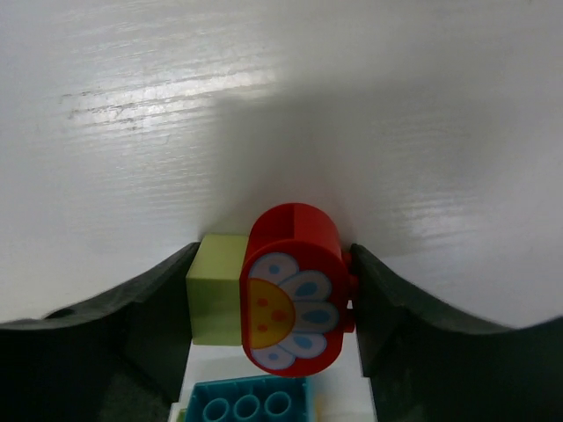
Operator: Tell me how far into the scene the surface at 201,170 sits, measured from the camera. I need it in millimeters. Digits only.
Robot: 134
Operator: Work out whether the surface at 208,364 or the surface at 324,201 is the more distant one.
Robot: surface at 208,364
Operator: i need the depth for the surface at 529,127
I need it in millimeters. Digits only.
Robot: 123
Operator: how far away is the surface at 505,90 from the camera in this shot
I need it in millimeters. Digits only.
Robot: 118
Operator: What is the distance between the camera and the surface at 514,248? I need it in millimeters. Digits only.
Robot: 144
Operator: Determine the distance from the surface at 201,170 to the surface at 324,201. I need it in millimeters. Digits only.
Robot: 49
